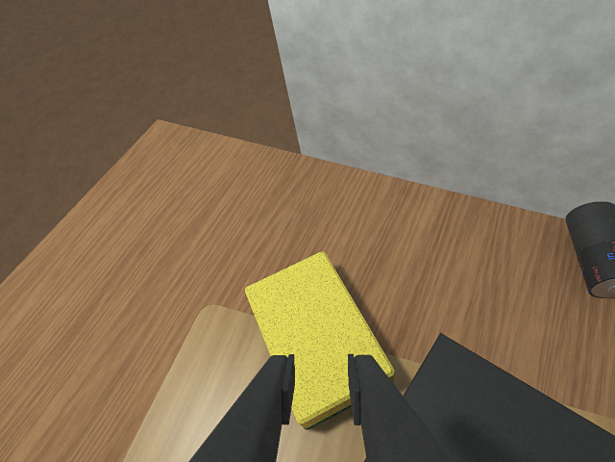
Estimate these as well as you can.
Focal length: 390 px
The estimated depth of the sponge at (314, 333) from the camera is 26.0 cm.
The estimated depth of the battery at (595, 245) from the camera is 26.6 cm.
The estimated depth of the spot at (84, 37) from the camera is 217.4 cm.
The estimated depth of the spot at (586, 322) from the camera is 26.6 cm.
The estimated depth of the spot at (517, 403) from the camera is 18.0 cm.
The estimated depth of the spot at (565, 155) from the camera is 59.6 cm.
